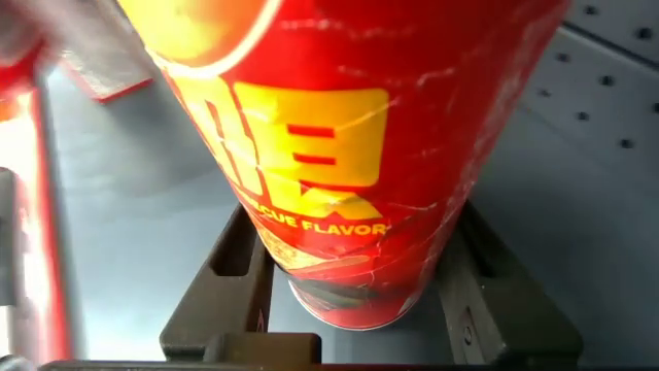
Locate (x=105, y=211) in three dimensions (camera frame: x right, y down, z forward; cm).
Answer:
(-15.0, 1.8, 22.7)

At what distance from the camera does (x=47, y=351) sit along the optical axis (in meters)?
0.177

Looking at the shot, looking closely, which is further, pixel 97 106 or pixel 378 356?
pixel 97 106

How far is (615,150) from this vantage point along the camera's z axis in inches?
7.63

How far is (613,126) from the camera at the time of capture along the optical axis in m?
0.188

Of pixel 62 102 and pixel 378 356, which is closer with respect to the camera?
pixel 378 356

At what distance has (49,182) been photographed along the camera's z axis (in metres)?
0.247

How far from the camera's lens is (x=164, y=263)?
20.1 centimetres

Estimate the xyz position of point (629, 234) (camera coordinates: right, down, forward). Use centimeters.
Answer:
(16.4, 2.7, 18.3)

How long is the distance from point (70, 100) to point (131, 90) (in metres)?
0.056

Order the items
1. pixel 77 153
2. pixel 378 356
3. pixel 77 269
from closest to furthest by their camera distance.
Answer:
1. pixel 378 356
2. pixel 77 269
3. pixel 77 153

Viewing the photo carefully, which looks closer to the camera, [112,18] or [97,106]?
[112,18]

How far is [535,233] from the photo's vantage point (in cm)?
18.8

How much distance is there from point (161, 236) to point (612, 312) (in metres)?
0.249

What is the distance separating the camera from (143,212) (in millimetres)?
224

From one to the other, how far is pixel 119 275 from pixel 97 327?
0.095 ft

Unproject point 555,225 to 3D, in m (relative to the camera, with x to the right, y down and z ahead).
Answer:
(0.128, 0.023, 0.190)

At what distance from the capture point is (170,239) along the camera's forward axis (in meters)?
0.210

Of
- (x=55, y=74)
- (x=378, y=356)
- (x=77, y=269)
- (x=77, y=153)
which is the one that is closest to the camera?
(x=378, y=356)

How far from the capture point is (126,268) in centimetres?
20.1

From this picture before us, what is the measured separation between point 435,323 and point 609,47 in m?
0.164

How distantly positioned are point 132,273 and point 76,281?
3.3 cm

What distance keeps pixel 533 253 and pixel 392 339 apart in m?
0.090
